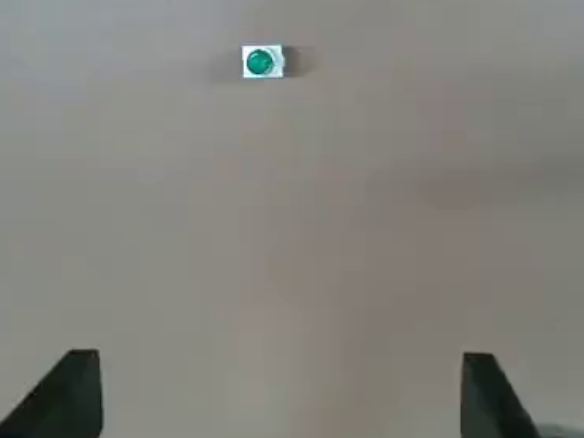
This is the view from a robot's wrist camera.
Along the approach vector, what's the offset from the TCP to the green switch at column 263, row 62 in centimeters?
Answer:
The approach-axis offset between the TCP and the green switch at column 263, row 62 is 42.7 cm.
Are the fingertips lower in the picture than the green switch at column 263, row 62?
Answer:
Yes.
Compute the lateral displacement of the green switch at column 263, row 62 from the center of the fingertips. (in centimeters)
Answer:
In the left-right direction, the green switch at column 263, row 62 is displaced from the claw by 4.9 cm to the left.
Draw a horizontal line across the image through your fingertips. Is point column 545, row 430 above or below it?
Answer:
Point column 545, row 430 appears below the fingertips in the image.
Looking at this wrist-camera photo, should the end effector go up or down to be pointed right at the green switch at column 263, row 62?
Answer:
Seen from the hand camera, aiming at the green switch at column 263, row 62 calls for a shift up.
